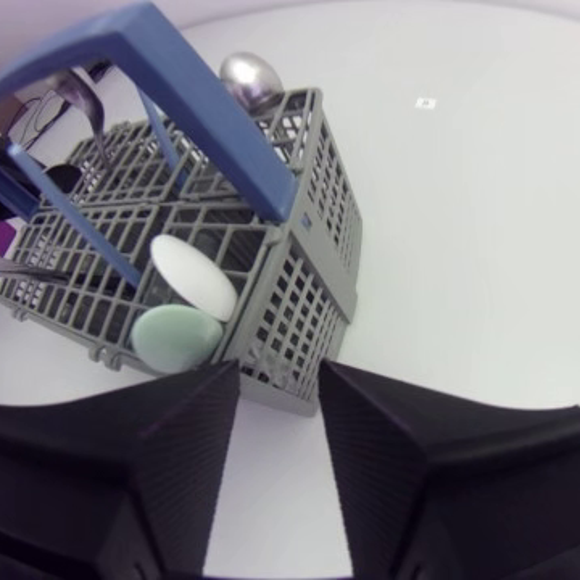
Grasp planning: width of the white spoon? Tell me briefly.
Best guess: 0.015 m.

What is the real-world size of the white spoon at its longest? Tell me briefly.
close to 0.035 m

